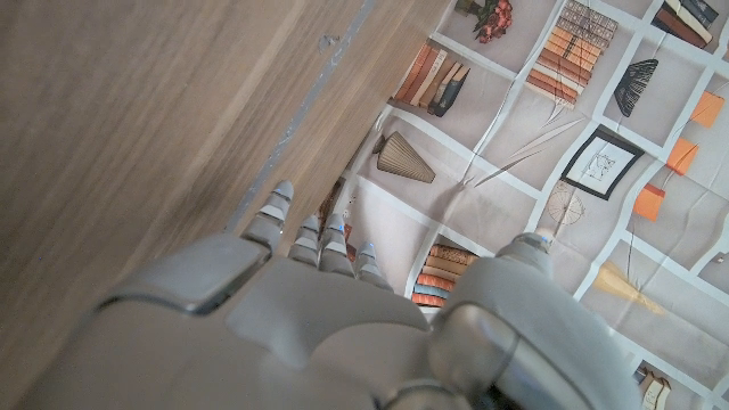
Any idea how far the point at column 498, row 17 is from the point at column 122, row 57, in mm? About 620 millimeters
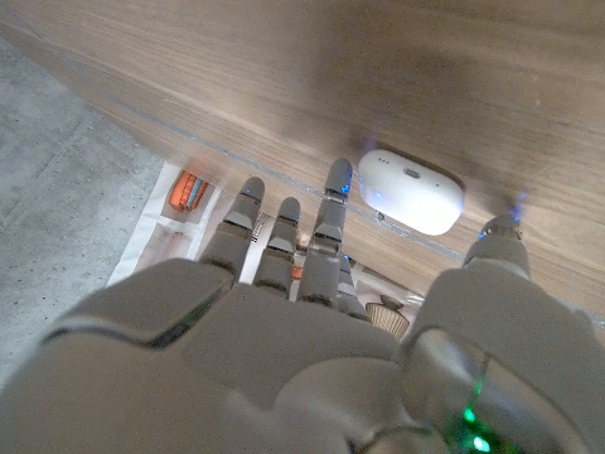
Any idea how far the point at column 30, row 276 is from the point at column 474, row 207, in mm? About 828 millimeters
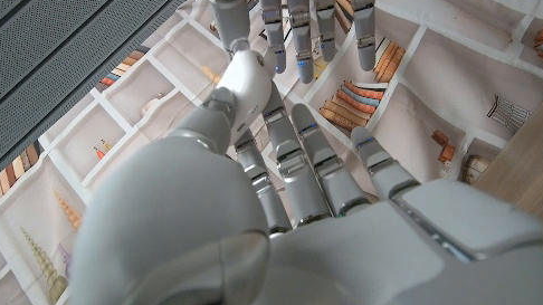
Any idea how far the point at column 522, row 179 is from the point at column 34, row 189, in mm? About 1009 millimeters
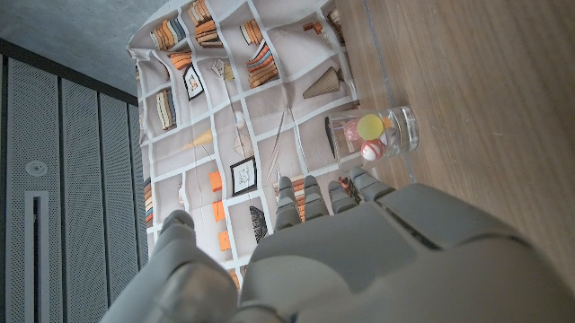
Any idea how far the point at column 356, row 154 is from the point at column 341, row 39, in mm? About 490 millimeters
